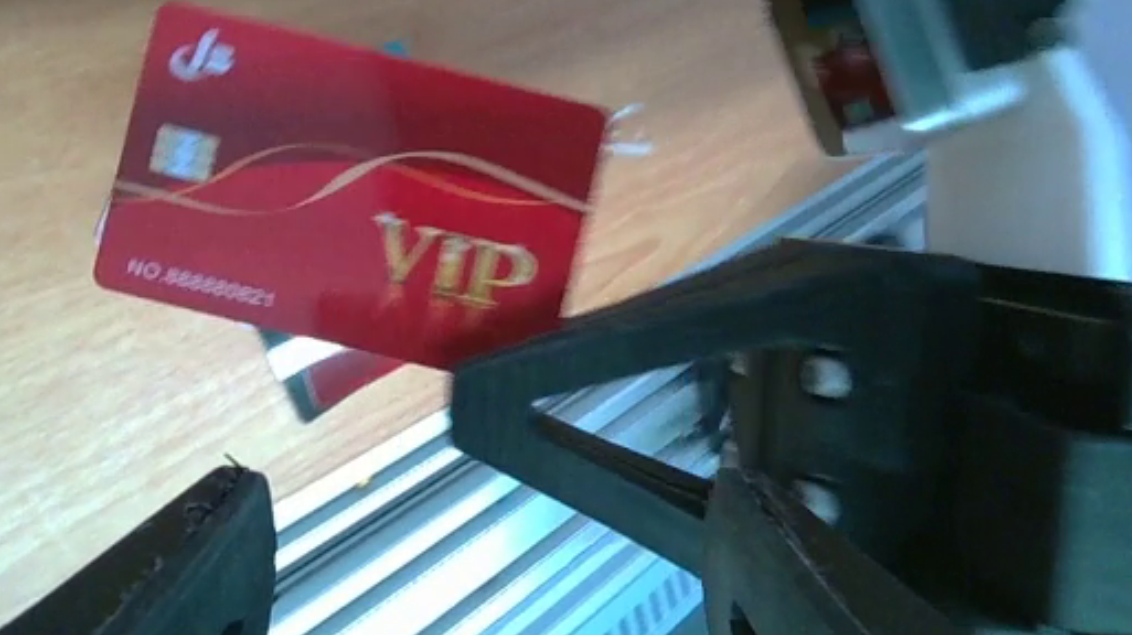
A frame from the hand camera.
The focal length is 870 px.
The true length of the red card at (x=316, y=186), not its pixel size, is 80mm.
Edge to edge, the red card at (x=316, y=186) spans 51mm.
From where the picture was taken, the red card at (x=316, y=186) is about 150mm away.
